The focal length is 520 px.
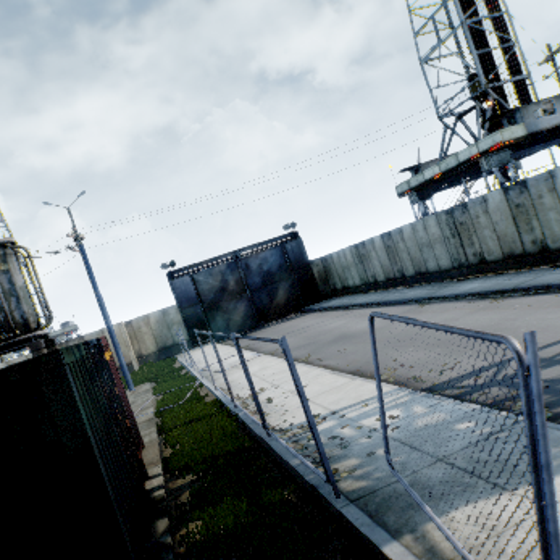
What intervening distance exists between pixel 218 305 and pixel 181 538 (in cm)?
3301

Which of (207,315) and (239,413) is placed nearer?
(239,413)

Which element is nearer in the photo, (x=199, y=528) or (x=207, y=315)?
(x=199, y=528)

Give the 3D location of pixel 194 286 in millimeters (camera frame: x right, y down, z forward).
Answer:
(-6667, 605, 39539)

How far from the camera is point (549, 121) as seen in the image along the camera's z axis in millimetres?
33013

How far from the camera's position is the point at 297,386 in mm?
6639

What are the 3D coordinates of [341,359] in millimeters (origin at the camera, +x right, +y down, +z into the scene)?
(1952, 2614, 16773)

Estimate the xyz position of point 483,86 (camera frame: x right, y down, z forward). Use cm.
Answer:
(1406, -1337, 3668)

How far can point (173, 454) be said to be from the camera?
1176cm

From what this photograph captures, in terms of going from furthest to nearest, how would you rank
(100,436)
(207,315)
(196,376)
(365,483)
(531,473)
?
(207,315) → (196,376) → (365,483) → (100,436) → (531,473)

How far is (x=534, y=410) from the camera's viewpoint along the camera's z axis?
3.03 meters

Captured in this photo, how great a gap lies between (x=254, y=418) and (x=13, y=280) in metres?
8.07

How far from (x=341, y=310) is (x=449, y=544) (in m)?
26.9

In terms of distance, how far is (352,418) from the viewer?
9.69 meters

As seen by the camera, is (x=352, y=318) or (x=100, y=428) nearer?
(x=100, y=428)

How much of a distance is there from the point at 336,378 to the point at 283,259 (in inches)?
1124

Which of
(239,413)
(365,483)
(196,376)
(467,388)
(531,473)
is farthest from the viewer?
(196,376)

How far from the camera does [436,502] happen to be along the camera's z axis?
5.78m

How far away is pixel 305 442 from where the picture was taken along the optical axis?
30.2ft

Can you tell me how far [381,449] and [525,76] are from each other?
124 feet

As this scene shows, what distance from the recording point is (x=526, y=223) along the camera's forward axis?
20544mm

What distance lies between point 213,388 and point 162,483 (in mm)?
8620

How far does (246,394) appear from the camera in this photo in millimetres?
15229
